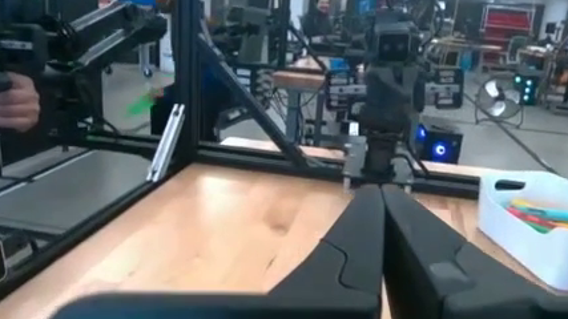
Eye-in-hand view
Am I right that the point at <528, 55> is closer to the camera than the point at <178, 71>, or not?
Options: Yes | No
No
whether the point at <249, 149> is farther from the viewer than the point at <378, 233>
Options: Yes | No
Yes
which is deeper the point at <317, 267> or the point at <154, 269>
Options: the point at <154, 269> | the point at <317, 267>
the point at <154, 269>
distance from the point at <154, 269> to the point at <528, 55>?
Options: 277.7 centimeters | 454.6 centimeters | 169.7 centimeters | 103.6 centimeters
454.6 centimeters
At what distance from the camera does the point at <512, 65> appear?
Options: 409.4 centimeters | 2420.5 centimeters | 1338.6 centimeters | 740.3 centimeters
409.4 centimeters
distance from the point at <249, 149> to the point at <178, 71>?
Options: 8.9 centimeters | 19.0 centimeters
19.0 centimeters
